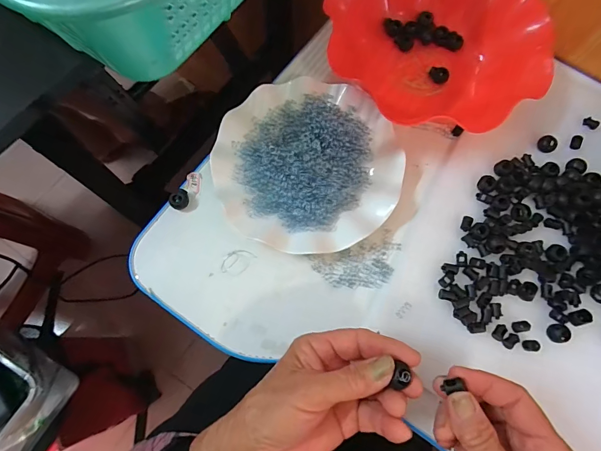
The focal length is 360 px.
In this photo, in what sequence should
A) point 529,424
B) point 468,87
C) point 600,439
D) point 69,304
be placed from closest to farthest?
1. point 529,424
2. point 600,439
3. point 468,87
4. point 69,304

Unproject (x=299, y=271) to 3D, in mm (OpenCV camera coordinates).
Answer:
(-1, 44, 340)

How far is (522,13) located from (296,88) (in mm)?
250

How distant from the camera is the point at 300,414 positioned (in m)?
0.235

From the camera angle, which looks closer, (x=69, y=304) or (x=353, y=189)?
(x=353, y=189)

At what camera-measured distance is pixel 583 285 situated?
0.328 metres

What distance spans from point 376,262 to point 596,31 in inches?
14.05

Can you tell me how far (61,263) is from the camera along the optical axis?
93.1 cm

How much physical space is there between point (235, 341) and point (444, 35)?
40.7cm

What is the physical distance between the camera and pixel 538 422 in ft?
0.739

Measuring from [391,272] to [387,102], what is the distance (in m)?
0.184

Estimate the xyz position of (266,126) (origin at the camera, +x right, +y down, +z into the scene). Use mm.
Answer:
(-35, -102, 371)

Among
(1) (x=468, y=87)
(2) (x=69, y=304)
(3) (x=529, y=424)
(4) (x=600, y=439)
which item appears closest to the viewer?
(3) (x=529, y=424)

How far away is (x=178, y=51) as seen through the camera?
0.263 meters

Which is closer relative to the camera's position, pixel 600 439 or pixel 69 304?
pixel 600 439

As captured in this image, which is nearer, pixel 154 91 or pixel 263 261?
pixel 263 261

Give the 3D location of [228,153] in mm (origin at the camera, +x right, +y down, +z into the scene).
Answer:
(-71, -71, 356)

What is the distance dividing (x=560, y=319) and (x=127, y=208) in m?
0.496

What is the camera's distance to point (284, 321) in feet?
1.079

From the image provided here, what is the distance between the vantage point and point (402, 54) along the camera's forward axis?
0.412 meters

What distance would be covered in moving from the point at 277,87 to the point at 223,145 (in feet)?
0.282

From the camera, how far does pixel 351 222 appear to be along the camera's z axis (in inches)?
13.48

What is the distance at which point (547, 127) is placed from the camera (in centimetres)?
38.3
